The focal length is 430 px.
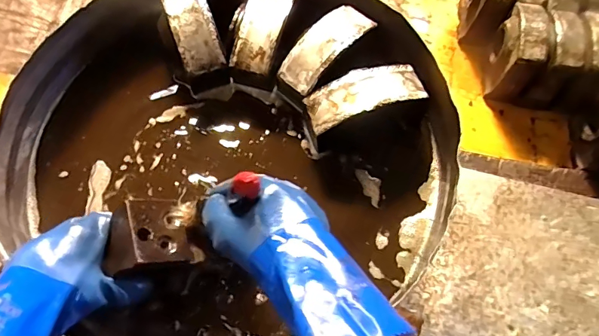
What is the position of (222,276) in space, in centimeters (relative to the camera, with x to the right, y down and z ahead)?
(-9.8, 13.7, 54.2)

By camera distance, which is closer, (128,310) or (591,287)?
(128,310)

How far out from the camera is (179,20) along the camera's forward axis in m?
0.61

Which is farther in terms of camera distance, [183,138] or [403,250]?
[183,138]

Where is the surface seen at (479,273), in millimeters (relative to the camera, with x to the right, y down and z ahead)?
(361, 213, 864)

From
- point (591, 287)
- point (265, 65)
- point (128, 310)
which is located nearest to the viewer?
point (128, 310)

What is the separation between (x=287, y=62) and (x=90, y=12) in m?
0.30

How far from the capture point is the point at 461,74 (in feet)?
3.63

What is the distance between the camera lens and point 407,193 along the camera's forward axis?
0.61 meters

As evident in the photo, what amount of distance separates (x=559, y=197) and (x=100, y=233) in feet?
2.91

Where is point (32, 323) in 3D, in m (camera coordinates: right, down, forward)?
(-0.229, 0.134, 0.369)

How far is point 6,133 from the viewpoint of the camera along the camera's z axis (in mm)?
557

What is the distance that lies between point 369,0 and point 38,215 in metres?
0.56

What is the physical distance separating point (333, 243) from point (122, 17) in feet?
1.68

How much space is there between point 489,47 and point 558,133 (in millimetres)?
270

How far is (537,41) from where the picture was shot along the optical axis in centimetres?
93.4

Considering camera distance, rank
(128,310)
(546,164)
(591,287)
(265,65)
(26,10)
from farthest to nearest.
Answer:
(26,10) → (546,164) → (591,287) → (265,65) → (128,310)

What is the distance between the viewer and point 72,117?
637 mm

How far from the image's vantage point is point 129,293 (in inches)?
18.60

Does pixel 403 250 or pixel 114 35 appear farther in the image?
pixel 114 35

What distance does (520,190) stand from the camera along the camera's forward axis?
3.029ft

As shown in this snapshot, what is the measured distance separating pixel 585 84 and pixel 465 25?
0.32 metres

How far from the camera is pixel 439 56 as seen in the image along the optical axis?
1.14 meters
